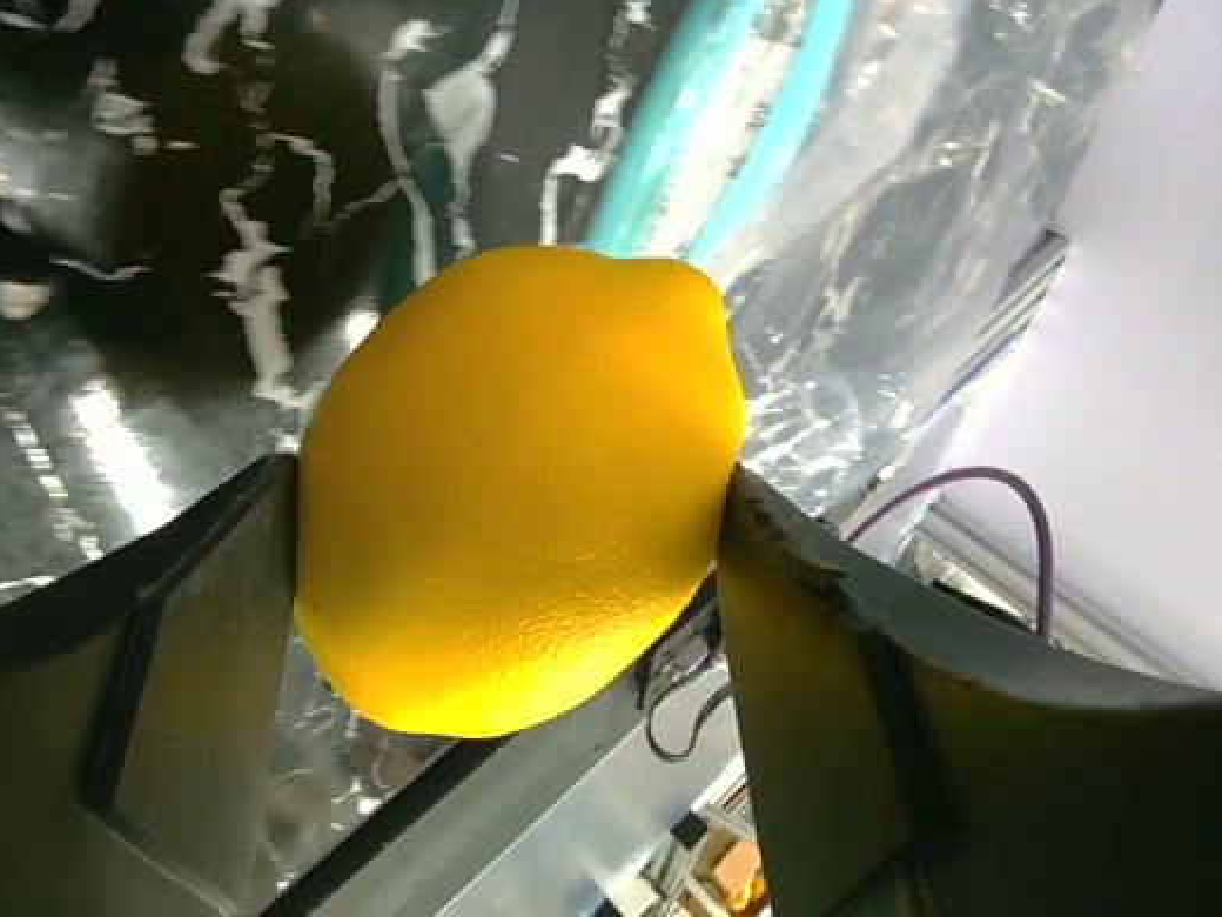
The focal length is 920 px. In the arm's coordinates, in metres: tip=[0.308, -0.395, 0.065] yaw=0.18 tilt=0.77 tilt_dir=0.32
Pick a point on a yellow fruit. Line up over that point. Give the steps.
Yellow fruit: pixel (515, 457)
Spot straight below the gripper: (510, 480)
Offset right in the image ≈ -0.010 m
Offset up in the image ≈ 0.024 m
Image right, in the arm's axes = (cos(yaw), sin(yaw)) = (cos(0.18), sin(0.18)) = (0.984, 0.179)
Image up, in the arm's axes = (-sin(yaw), cos(yaw)) = (-0.179, 0.984)
Move = offset right × image right + offset up × image up = -0.010 × (0.984, 0.179) + 0.024 × (-0.179, 0.984) = (-0.014, 0.022) m
Goal = tip + move = (0.308, -0.395) + (-0.014, 0.022) = (0.294, -0.373) m
Length of the move = √((-0.014)² + 0.022²) = 0.026 m
Already lined up (within 0.02 m)? 0.026 ≥ 0.02, so no
